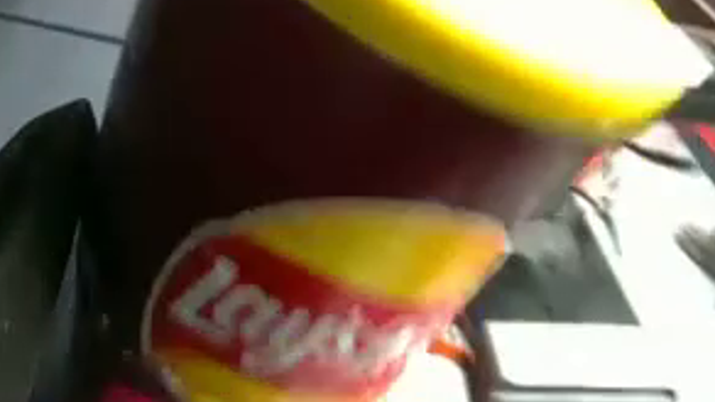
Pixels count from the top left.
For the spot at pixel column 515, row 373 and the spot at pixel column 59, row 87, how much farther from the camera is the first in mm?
In this image, the spot at pixel column 515, row 373 is behind the spot at pixel column 59, row 87 by roughly 170 mm.

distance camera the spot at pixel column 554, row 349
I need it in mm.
From the viewpoint of this photo, the spot at pixel column 554, row 349 is 584 mm away.

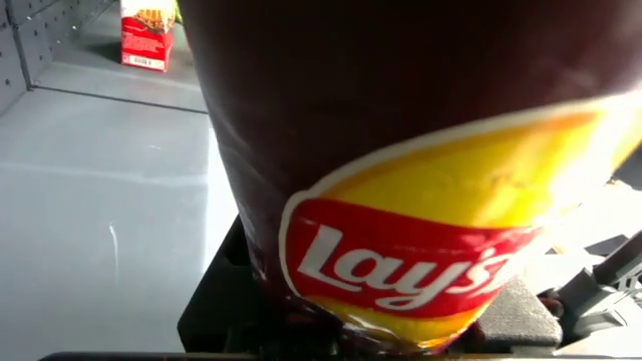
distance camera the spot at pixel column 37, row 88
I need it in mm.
From the viewpoint of this photo, the spot at pixel column 37, row 88 is 319 mm away.

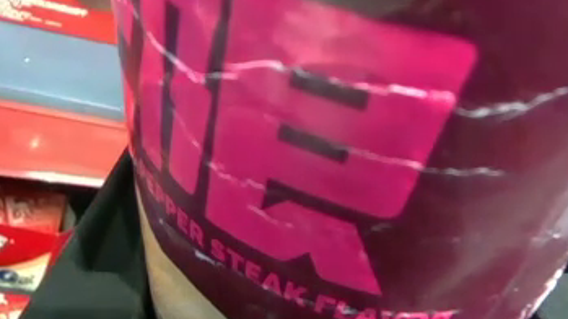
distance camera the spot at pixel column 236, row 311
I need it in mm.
From the viewpoint of this photo, the spot at pixel column 236, row 311 is 68 mm away.

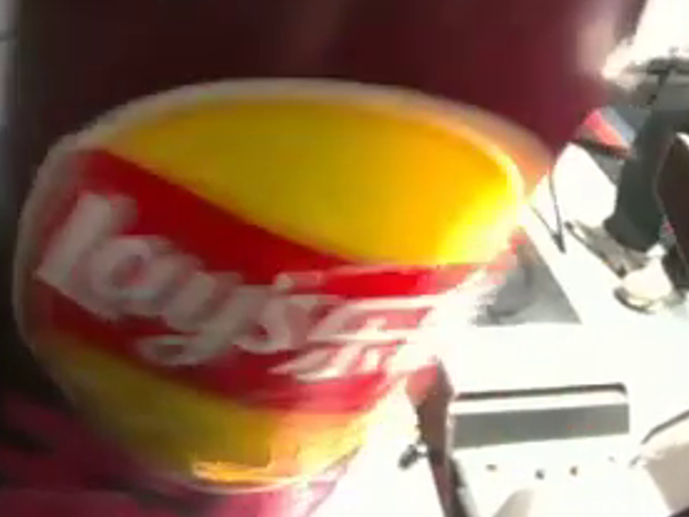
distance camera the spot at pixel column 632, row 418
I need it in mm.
From the viewpoint of this photo, the spot at pixel column 632, row 418 is 591 mm away.

